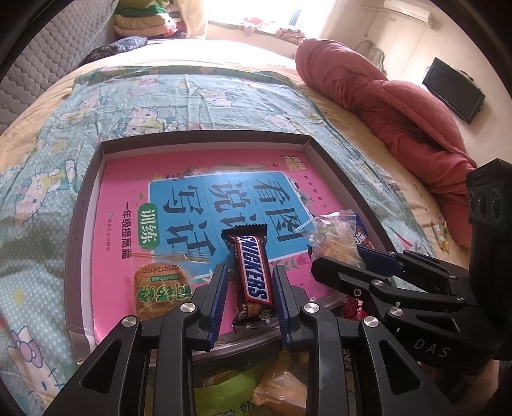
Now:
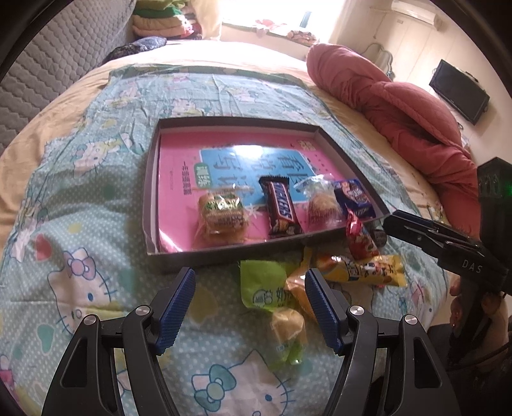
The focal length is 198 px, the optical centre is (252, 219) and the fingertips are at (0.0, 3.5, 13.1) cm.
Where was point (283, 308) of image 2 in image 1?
out of view
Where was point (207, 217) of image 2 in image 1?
[139, 313]
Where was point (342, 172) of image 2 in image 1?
[340, 198]
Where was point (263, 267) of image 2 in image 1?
[219, 391]
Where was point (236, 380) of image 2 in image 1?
out of view
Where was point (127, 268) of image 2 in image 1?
[67, 362]
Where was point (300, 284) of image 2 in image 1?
[272, 395]
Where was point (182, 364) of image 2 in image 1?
out of view
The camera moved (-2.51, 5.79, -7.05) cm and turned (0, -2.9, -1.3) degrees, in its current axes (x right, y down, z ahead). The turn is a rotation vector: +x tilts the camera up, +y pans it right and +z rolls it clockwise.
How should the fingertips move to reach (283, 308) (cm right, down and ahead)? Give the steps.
Match in image 1: out of view, so can't triangulate
Depth by eye ≈ 14.8 cm
Right of the camera ≈ 2.5 cm
Down from the camera ≈ 7.2 cm
Offset = (right, down, depth) - fingertips = (2.5, 7.2, 14.8) - (0.0, 3.5, 13.1) = (2.5, 3.7, 1.7) cm
Between the fingers? no
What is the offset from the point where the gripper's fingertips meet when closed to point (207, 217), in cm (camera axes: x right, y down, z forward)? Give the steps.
Match in image 1: (139, 313)
Lens distortion: too large to triangulate
Depth by eye ≈ 17.0 cm
Right of the camera = (x - centre x) · depth / focal length = (207 - 252) · 17.0 / 198 = -3.9 cm
Down from the camera = (y - centre y) · depth / focal length = (217 - 219) · 17.0 / 198 = -0.2 cm
Offset = (right, down, depth) - fingertips = (-3.9, -0.2, 17.0) - (0.0, 3.5, 13.1) = (-3.9, -3.7, 3.9) cm
Between the fingers? no
